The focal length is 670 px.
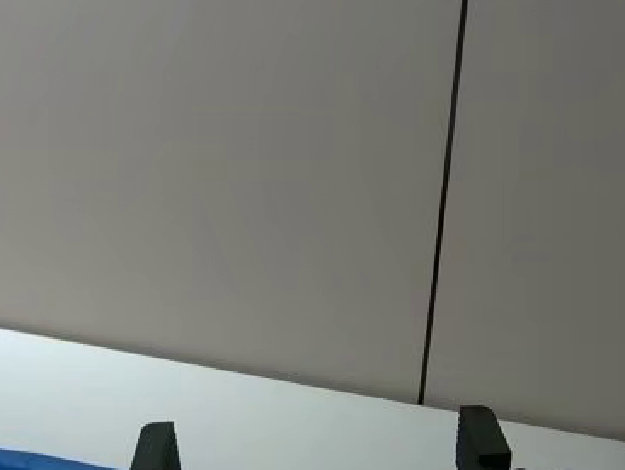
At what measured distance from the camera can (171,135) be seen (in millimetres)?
562

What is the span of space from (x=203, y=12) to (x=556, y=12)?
25.4cm

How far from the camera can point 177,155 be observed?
1.857ft

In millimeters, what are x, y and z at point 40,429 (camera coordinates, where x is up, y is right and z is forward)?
(-156, -217, 523)

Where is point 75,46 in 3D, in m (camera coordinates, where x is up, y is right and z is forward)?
(0.156, -0.197, 0.558)

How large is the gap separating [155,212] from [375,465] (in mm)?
284

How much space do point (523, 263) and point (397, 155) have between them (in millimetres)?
126

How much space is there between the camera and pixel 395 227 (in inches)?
20.96

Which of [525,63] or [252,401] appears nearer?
[525,63]

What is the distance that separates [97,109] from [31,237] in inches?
6.12

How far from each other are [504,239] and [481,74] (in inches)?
4.89

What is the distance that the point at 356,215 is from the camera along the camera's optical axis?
538mm

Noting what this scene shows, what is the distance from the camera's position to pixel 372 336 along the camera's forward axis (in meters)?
0.571

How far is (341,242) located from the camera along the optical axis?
0.550 meters

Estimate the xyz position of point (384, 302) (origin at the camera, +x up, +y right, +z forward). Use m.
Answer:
(-0.056, 0.059, 0.557)

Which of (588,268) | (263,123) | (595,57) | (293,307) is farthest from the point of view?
(293,307)

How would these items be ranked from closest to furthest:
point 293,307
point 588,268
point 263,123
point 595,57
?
point 595,57, point 588,268, point 263,123, point 293,307

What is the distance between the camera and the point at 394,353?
0.571m

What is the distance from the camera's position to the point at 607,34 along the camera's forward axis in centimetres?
44.6

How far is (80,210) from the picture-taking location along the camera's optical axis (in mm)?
614

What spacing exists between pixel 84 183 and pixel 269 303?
200mm

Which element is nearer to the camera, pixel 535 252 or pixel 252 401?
pixel 535 252

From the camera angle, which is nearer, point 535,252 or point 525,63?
point 525,63
